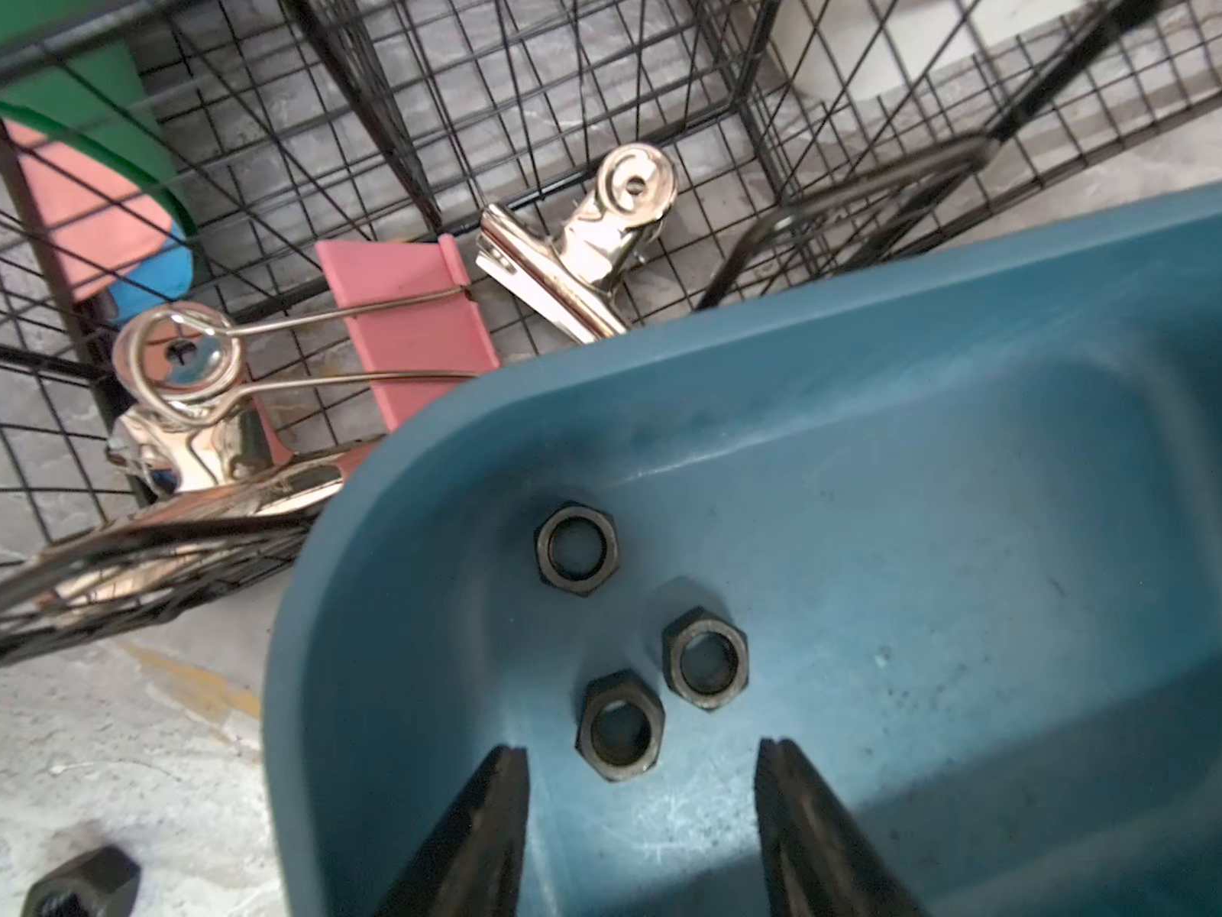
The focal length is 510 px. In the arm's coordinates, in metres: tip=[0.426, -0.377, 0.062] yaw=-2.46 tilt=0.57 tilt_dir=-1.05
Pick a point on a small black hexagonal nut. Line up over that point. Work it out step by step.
Small black hexagonal nut: at (576, 584)
Where the gripper would land: (629, 697)
Offset right in the image ≈ -0.013 m
Offset up in the image ≈ 0.026 m
Image right, in the arm's axes = (cos(yaw), sin(yaw)) = (cos(-2.46), sin(-2.46)) = (-0.777, -0.630)
Image up, in the arm's axes = (-sin(yaw), cos(yaw)) = (0.630, -0.777)
Move = offset right * image right + offset up * image up = -0.013 * (-0.777, -0.630) + 0.026 * (0.630, -0.777) = (0.026, -0.012) m
Goal = tip + move = (0.426, -0.377) + (0.026, -0.012) = (0.452, -0.389) m
Length of the move = sqrt(0.026^2 + (-0.012)^2) = 0.029 m
Lined up to begin with (within 0.02 m)? 0.029 >= 0.02, so no
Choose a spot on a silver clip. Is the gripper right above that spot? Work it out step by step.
Silver clip: at (560, 272)
Where the gripper would land: (629, 697)
Offset right in the image ≈ -0.017 m
Offset up in the image ≈ 0.100 m
Image right, in the arm's axes = (cos(yaw), sin(yaw)) = (cos(-2.46), sin(-2.46)) = (-0.777, -0.630)
Image up, in the arm's axes = (-sin(yaw), cos(yaw)) = (0.630, -0.777)
Move = offset right * image right + offset up * image up = -0.017 * (-0.777, -0.630) + 0.100 * (0.630, -0.777) = (0.076, -0.067) m
Goal = tip + move = (0.426, -0.377) + (0.076, -0.067) = (0.502, -0.444) m
Length of the move = sqrt(0.076^2 + (-0.067)^2) = 0.101 m
Lined up (within 0.02 m)? 0.101 >= 0.02, so no
